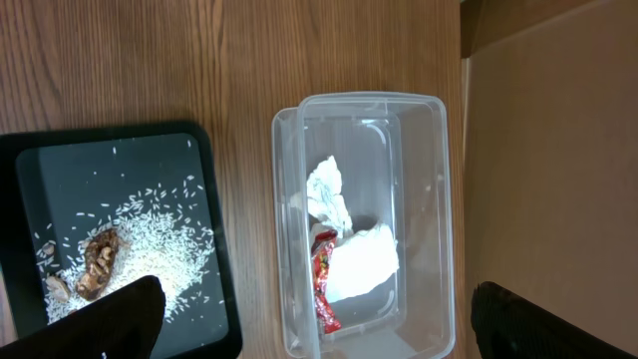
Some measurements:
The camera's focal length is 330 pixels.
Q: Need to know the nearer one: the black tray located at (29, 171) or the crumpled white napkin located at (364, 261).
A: the black tray
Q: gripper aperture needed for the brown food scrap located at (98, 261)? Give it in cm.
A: 2.8 cm
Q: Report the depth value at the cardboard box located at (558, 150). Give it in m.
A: 0.434 m
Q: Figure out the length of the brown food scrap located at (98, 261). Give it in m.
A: 0.074 m
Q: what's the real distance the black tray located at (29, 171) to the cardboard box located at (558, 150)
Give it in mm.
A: 616 mm
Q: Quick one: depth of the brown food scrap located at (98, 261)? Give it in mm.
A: 316 mm
